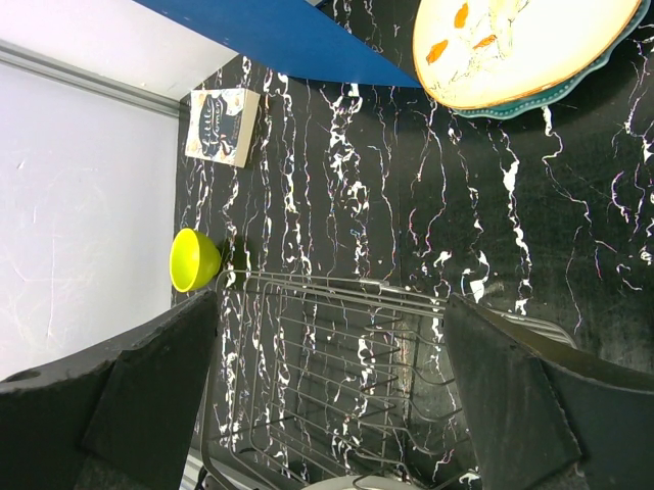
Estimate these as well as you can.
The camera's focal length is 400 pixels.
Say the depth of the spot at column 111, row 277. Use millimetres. That's 794 millimetres.
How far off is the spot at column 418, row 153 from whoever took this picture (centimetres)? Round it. I'd estimate 45 centimetres.
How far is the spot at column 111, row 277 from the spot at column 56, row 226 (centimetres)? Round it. Around 14 centimetres, point to point.
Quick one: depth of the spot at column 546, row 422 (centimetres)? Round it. Maybe 8 centimetres.
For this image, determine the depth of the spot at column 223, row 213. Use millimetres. Somewhere near 732 millimetres.
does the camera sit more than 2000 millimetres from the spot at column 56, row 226 no
